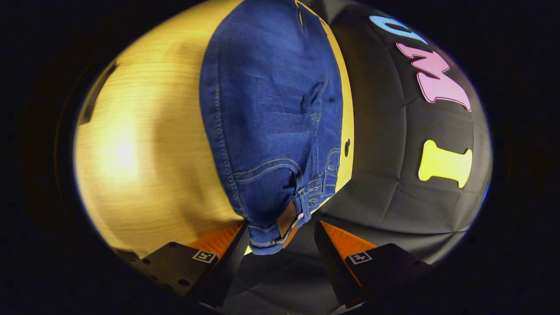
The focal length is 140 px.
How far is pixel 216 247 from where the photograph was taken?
0.252 ft

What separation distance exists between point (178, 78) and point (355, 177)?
647mm

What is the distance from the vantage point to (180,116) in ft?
0.253

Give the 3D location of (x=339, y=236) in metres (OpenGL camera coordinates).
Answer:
(0.049, -0.072, -0.094)

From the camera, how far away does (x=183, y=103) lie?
0.250 ft

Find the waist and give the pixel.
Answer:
(280, 227)

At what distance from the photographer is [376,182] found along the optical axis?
1.570 feet

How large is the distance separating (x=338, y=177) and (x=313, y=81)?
0.331 m

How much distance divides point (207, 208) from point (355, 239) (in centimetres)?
12.8

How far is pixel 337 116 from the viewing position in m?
0.309

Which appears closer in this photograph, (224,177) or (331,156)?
(224,177)

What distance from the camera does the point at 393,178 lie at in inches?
16.52

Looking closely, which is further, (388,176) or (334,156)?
(388,176)

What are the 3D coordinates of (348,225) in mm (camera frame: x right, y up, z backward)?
(320, -345, -538)

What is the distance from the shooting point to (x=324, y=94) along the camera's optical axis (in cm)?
22.7

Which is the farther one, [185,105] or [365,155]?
[365,155]

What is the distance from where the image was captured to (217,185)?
11.0 cm

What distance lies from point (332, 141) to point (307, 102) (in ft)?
0.489
